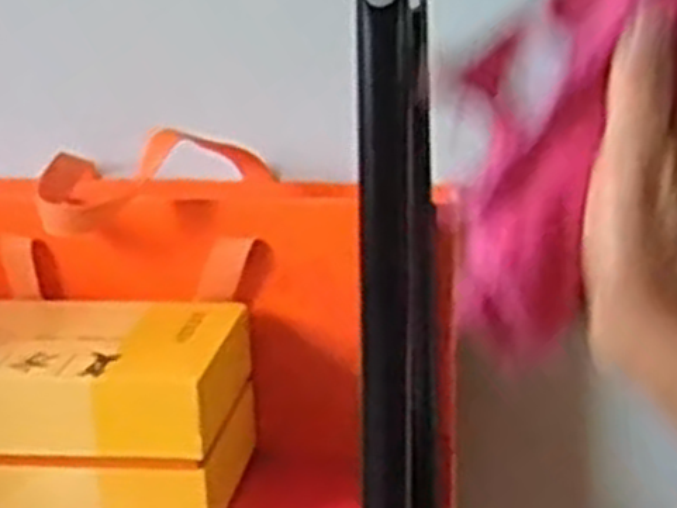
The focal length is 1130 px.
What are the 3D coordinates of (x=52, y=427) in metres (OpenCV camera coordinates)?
(-0.157, 0.095, 0.641)

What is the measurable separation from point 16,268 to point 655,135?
0.512 m

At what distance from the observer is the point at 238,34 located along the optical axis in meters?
0.830

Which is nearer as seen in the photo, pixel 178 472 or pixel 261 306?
pixel 178 472

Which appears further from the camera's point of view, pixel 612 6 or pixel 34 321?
pixel 34 321

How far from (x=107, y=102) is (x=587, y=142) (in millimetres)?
563

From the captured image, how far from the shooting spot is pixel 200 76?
33.50 inches

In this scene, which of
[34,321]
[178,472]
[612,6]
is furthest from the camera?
[34,321]

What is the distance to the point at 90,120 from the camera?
2.880 ft

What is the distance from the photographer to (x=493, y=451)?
0.844m

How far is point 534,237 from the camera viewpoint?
38.9 centimetres

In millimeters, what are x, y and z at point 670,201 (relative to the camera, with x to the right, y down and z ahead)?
(108, -17, 362)

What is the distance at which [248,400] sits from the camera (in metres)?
0.749

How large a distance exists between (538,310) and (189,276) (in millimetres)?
390

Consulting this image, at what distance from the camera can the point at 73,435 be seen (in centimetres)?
63.9

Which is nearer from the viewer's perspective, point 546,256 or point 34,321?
point 546,256

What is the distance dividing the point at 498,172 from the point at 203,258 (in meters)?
0.388

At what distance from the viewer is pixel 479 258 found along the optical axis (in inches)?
15.50

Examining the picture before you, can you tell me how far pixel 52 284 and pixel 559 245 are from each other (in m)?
0.456

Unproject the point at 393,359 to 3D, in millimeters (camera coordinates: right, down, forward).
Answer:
(20, 38, 413)

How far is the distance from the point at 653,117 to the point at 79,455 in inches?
15.63

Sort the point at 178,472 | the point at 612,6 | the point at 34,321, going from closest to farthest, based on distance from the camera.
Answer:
the point at 612,6, the point at 178,472, the point at 34,321

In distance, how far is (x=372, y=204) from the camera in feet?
1.328
